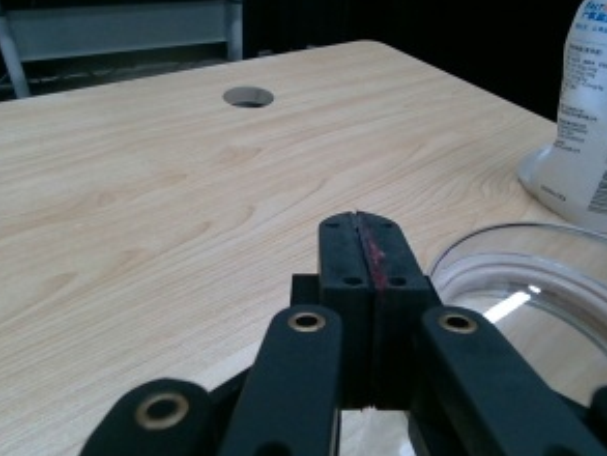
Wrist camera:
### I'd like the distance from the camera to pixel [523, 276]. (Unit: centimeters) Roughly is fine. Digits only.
13

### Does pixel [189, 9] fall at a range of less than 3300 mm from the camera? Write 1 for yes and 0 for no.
1

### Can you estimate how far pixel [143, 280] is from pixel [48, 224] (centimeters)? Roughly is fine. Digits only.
8

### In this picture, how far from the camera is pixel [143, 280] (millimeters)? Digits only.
250

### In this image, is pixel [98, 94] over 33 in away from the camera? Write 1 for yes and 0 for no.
0

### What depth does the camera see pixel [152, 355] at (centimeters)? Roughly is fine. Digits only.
22

